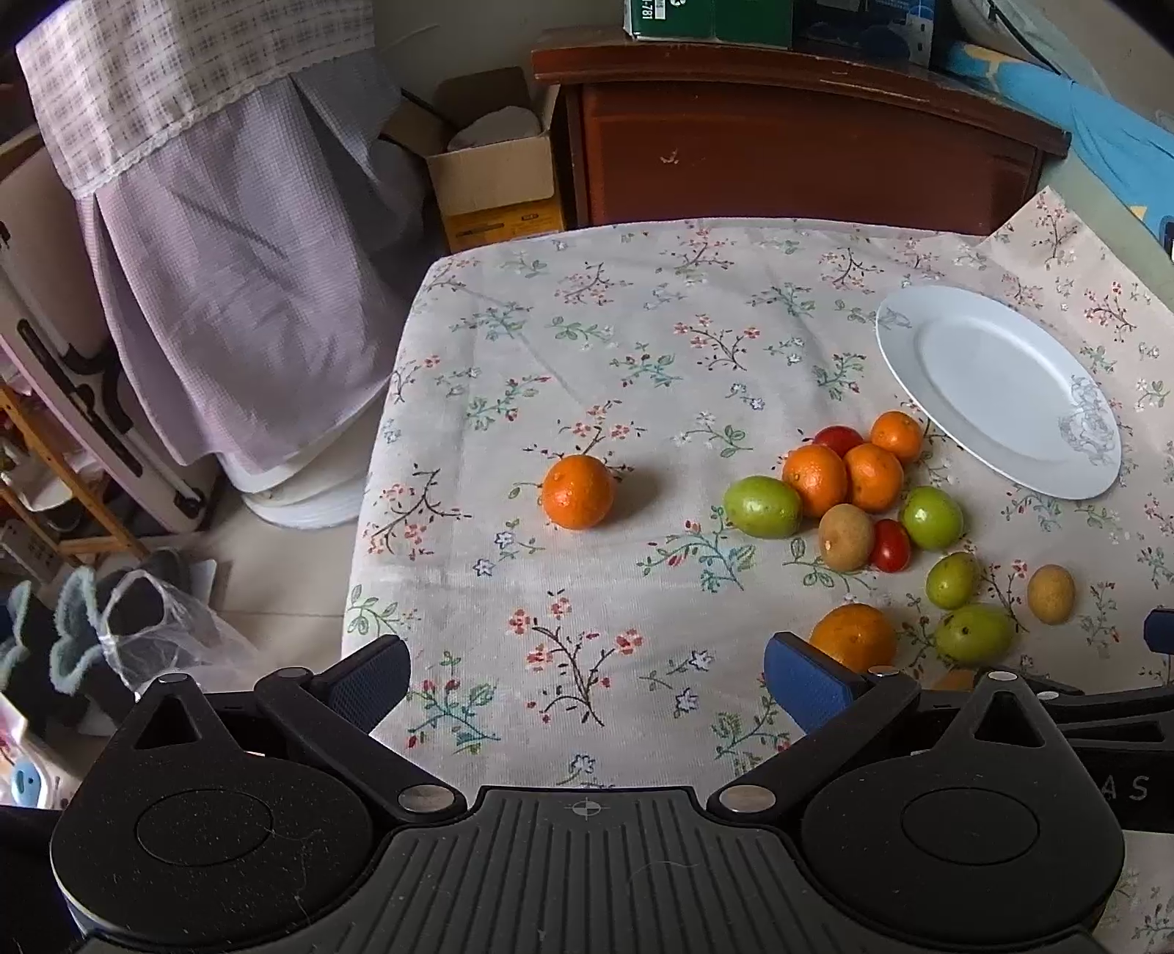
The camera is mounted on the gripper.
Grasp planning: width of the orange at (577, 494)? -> I'd put it at 3.2 cm.
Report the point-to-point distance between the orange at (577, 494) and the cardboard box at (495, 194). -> My estimate is 41.0 cm.
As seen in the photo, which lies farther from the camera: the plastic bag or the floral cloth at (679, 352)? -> The plastic bag is farther.
